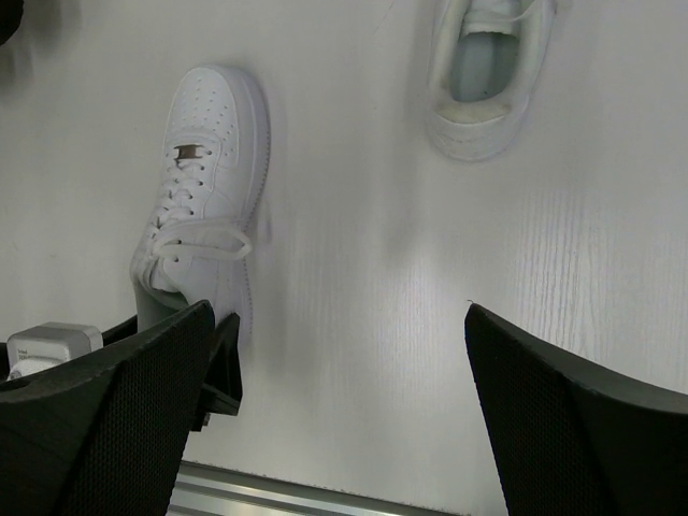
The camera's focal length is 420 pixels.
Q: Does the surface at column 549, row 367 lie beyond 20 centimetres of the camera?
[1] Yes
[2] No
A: [2] No
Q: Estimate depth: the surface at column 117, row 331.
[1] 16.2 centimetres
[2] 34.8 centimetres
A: [2] 34.8 centimetres
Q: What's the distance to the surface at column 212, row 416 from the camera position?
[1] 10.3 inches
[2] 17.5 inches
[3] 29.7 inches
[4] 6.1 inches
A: [2] 17.5 inches
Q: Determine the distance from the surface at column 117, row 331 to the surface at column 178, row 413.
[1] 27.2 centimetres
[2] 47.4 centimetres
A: [1] 27.2 centimetres
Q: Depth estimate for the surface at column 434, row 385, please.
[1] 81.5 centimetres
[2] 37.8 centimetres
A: [2] 37.8 centimetres
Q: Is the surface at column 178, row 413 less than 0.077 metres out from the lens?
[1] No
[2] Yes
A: [1] No
